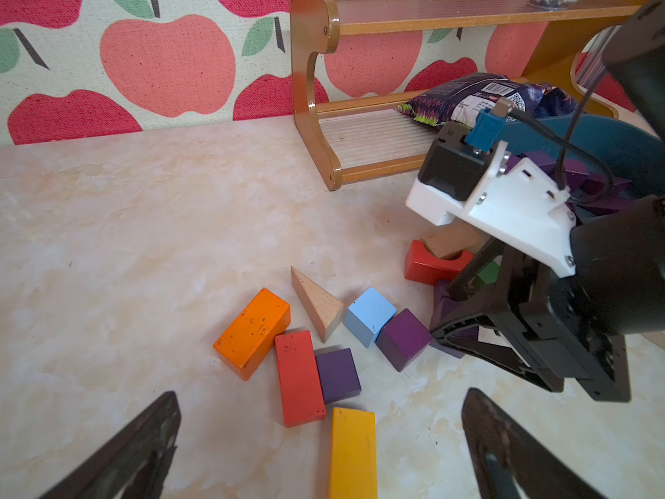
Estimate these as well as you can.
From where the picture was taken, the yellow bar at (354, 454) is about 18.0 centimetres away.
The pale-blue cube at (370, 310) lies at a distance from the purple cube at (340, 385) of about 5.8 centimetres.
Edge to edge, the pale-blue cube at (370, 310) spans 4.0 centimetres.
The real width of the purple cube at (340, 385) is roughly 2.8 centimetres.
